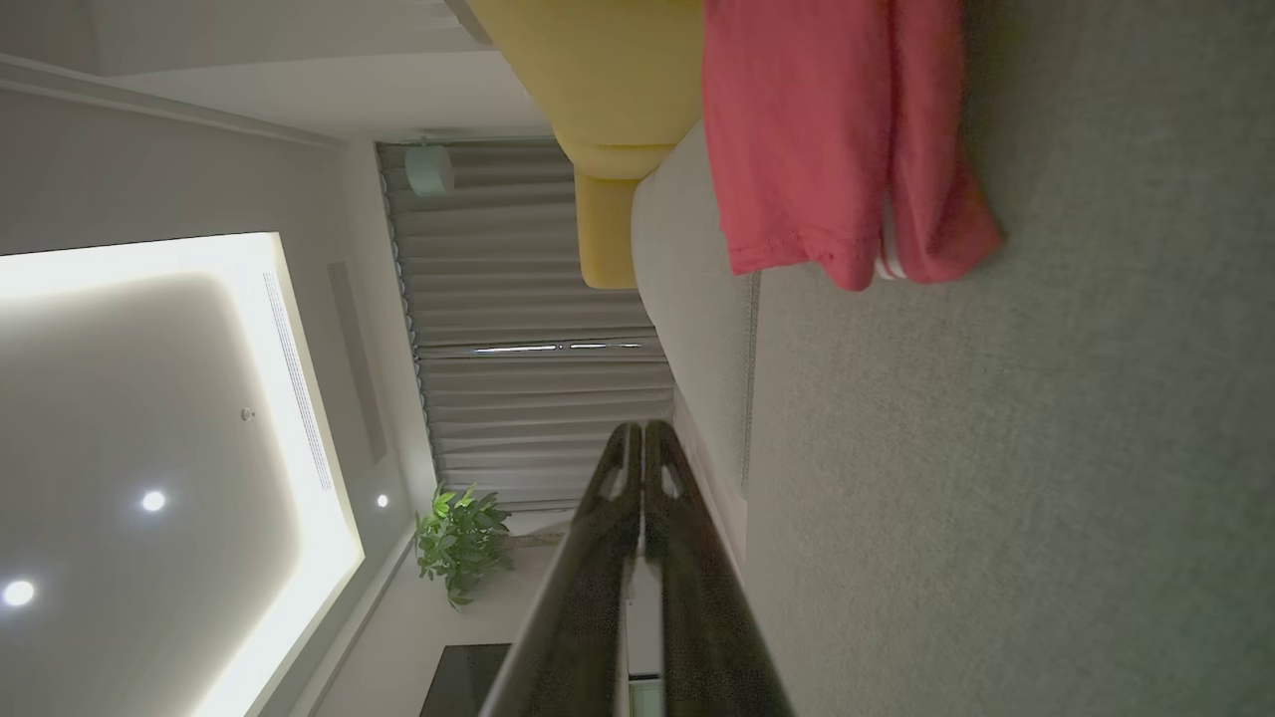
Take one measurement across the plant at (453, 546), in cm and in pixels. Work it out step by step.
Actual size ~ 68.9 cm
Edge pixels: (420, 573), (499, 510)
Apparent size = sqrt((499 - 420)**2 + (573 - 510)**2) = 101 px
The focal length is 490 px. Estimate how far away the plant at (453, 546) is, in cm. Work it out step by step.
Distance from the camera = focal length * actual size / apparent size = 490 * 68.9 / 101 = 334.3 cm
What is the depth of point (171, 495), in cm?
204.2
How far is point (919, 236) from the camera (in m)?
0.144
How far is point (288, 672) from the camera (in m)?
2.608
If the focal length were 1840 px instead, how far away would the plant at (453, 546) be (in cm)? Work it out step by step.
Distance from the camera = focal length * actual size / apparent size = 1840 * 68.9 / 101 = 1255.2 cm
